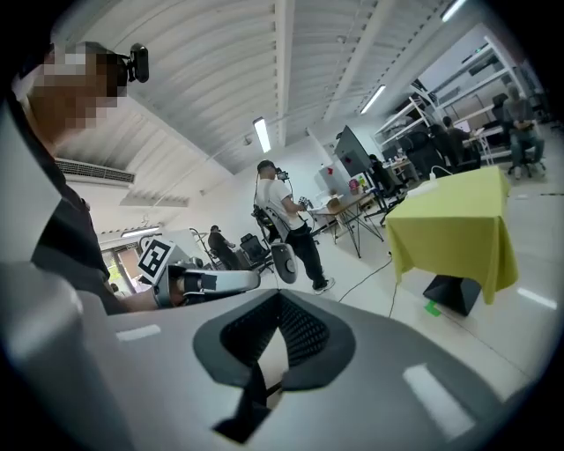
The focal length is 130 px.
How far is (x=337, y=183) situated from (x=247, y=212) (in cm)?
250.9

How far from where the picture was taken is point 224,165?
305.4 cm

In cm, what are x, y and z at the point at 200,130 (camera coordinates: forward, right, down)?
(169.4, -128.5, -149.3)

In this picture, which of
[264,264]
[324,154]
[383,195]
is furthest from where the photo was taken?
[324,154]

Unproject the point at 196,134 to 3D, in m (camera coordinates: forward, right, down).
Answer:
(1.721, -1.362, -1.457)

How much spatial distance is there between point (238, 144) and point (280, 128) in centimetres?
104.1

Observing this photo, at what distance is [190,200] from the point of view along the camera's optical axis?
362.8 cm

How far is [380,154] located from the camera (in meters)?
3.396

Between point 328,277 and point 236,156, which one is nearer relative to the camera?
point 328,277

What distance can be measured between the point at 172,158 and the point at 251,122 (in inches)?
63.84

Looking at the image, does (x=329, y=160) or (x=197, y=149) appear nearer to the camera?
(x=197, y=149)

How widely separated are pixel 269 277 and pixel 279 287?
559 mm

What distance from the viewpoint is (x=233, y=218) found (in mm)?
3649

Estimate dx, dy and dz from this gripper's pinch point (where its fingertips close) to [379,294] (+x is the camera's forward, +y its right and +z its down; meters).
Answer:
(0.839, 0.895, 0.588)

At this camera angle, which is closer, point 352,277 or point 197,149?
point 352,277

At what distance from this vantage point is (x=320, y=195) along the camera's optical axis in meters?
2.721

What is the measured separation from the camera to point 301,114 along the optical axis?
2653mm

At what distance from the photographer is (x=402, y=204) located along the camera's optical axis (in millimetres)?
660

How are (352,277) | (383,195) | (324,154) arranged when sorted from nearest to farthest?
(352,277), (383,195), (324,154)

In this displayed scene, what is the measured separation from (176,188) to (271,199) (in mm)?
2929

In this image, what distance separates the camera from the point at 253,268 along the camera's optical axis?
11.252ft

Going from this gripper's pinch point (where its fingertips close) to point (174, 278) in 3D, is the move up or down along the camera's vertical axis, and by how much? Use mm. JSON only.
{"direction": "down", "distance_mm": 29}

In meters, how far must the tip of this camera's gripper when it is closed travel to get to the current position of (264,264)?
3.047

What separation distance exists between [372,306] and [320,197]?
223.0 centimetres

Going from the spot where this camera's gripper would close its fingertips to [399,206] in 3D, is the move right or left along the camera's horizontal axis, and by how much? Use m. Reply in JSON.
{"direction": "right", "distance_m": 0.757}

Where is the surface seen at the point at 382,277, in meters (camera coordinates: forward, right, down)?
(1.087, 1.031, 0.549)

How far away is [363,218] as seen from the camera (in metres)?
2.632
